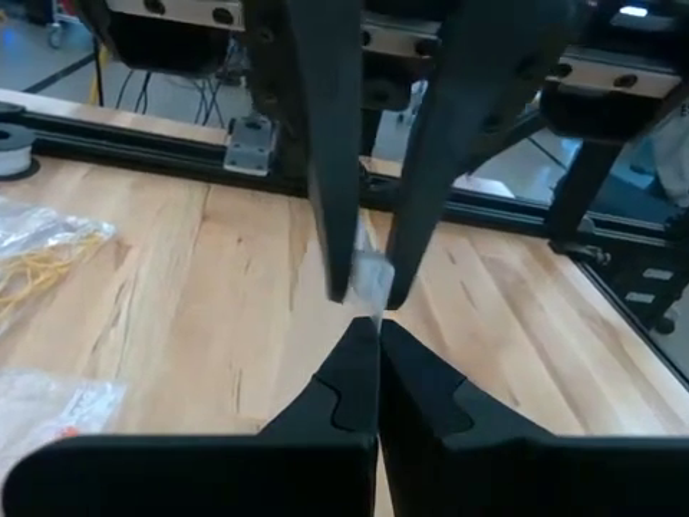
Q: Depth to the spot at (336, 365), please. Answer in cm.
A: About 7.8 cm from the camera.
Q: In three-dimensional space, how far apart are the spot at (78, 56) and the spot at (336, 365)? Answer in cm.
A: Roughly 401.2 cm.
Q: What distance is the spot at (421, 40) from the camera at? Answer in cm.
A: The camera is 13.2 cm from the spot at (421, 40).
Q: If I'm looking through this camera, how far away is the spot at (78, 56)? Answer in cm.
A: I'd estimate 328.5 cm.
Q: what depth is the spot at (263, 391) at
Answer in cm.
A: The depth is 30.9 cm.
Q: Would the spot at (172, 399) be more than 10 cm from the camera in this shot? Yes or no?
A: Yes
